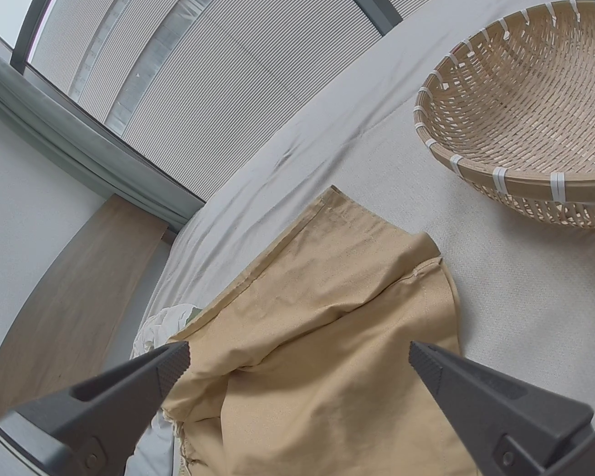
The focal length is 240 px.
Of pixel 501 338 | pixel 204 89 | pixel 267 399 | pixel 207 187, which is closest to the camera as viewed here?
pixel 501 338

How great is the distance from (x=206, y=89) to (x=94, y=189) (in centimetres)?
89.2

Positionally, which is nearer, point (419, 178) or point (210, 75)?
point (419, 178)

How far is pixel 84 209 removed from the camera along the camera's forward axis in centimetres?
104.8

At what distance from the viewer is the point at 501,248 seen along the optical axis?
14.4 cm

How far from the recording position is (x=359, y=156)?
1.196 ft

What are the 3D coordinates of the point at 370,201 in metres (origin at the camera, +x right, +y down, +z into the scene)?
(0.093, -0.046, 0.291)

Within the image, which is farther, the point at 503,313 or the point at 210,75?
the point at 210,75

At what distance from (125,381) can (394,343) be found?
0.522 ft

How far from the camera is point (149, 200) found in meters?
1.201

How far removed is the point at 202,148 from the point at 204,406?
1.253 metres

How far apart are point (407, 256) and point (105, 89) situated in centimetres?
168.2

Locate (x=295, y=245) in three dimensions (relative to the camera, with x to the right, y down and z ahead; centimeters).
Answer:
(-0.3, 1.2, 35.4)

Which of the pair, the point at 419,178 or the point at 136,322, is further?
the point at 136,322

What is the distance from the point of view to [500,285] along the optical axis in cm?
13.4

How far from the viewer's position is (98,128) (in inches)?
38.98

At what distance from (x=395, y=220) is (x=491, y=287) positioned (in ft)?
0.406

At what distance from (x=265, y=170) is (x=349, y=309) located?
61.7cm

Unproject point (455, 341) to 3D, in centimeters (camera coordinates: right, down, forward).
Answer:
(10.7, 7.1, 13.6)

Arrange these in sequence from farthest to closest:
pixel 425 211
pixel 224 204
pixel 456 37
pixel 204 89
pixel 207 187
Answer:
pixel 207 187, pixel 204 89, pixel 224 204, pixel 456 37, pixel 425 211

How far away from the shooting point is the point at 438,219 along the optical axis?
202 millimetres

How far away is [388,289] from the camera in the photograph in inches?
6.98

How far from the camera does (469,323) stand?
0.140 meters
